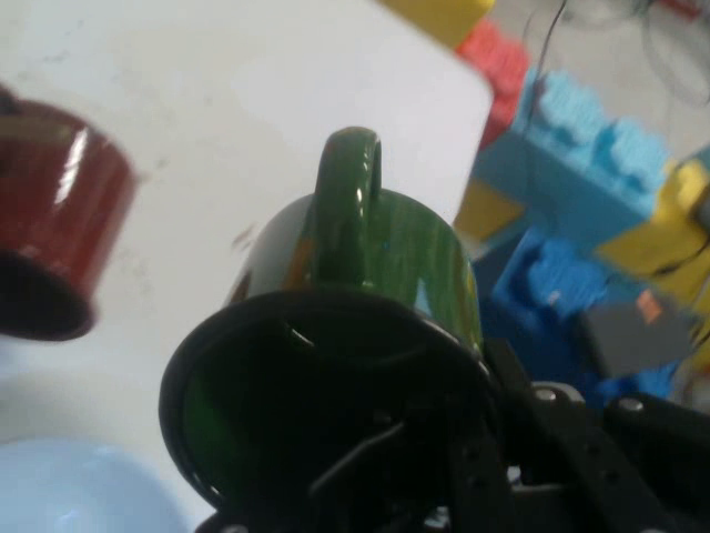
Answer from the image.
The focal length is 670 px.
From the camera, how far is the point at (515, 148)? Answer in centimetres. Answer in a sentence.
Along the camera's viewing axis, the point at (515, 148) is 129 cm out.
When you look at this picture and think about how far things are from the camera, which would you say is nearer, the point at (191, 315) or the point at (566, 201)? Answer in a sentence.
When the point at (191, 315) and the point at (566, 201) are compared by distance to the camera, the closer is the point at (191, 315).
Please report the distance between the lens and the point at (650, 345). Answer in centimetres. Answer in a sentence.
Seen from the camera, the point at (650, 345) lies at a depth of 122 cm.
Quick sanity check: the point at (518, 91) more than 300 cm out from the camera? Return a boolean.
False
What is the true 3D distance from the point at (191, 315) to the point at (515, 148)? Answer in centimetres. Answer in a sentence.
The point at (191, 315) and the point at (515, 148) are 99 cm apart.
